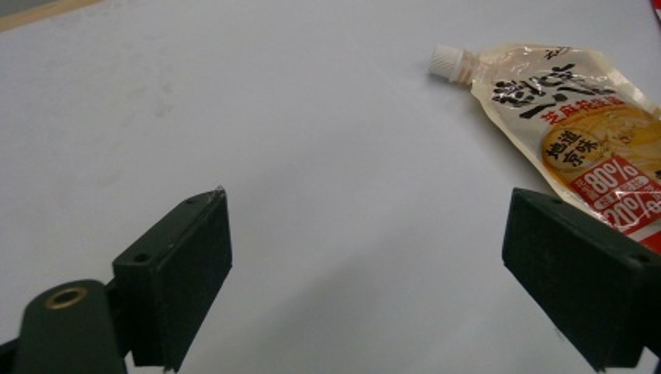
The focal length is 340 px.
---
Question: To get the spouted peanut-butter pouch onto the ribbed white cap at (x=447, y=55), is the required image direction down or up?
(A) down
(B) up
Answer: (B) up

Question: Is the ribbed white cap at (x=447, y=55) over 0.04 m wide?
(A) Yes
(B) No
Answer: (B) No

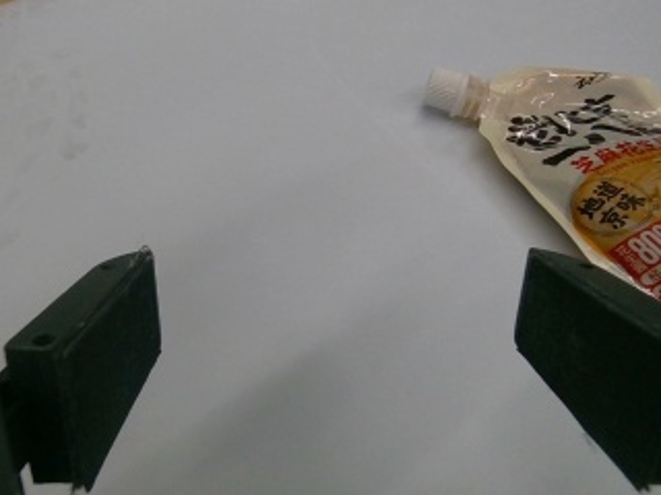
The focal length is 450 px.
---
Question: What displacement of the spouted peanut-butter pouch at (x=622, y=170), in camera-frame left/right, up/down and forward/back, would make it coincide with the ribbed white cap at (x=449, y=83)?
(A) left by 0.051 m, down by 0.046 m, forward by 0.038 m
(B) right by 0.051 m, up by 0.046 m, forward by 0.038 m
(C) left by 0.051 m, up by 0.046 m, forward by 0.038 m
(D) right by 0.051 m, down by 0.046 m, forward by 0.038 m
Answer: (C) left by 0.051 m, up by 0.046 m, forward by 0.038 m

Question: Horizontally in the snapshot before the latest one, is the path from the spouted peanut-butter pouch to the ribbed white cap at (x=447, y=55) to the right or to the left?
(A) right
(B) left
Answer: (B) left

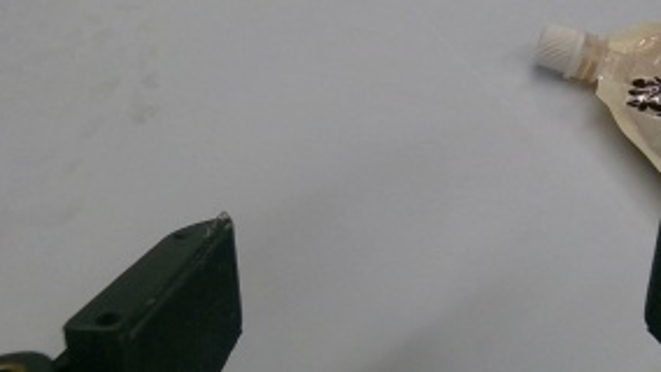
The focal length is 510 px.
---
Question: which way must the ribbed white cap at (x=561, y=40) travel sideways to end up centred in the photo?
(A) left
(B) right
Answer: (A) left

